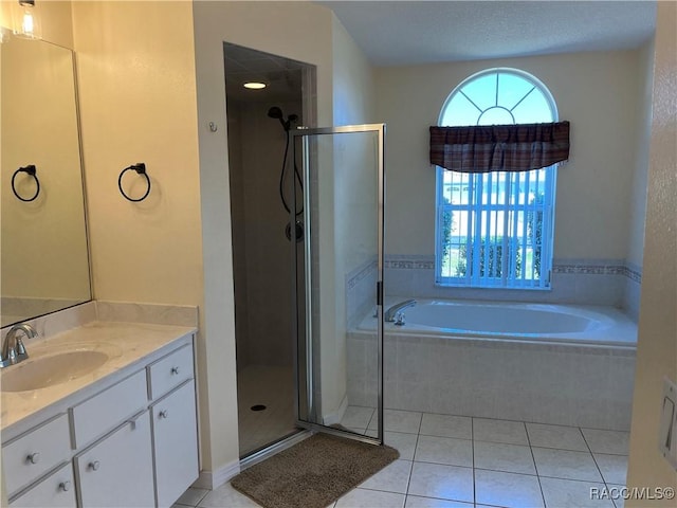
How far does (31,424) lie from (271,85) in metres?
2.47

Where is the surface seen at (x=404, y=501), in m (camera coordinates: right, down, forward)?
(0.32, 1.21, 2.29)

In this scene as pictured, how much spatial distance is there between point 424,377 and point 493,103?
2.43m

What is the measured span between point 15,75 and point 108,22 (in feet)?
1.65

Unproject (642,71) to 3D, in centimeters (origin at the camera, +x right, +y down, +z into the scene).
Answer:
(232, -139, 358)

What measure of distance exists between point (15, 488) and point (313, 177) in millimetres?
2106

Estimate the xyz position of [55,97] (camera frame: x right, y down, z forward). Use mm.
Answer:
(-1312, -723, 2170)

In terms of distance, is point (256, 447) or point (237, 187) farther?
point (237, 187)

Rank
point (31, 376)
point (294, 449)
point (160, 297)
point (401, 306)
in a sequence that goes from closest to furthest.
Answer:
point (31, 376)
point (160, 297)
point (294, 449)
point (401, 306)

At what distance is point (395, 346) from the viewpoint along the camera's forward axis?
328 centimetres

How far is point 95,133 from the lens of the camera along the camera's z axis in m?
2.29

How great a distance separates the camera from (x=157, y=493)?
1.99 metres

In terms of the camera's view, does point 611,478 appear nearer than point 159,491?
No

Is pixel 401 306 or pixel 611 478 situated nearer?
pixel 611 478

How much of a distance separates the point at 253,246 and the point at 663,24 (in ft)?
11.4

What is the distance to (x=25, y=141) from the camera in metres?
2.04

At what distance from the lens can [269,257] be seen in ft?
13.1

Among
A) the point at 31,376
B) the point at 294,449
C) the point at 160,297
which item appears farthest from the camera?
the point at 294,449

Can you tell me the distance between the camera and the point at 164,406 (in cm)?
204

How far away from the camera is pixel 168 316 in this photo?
2.32 m

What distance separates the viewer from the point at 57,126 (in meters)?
2.19

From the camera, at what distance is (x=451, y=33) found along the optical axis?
10.7 feet

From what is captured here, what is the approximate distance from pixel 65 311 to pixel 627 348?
3190 mm
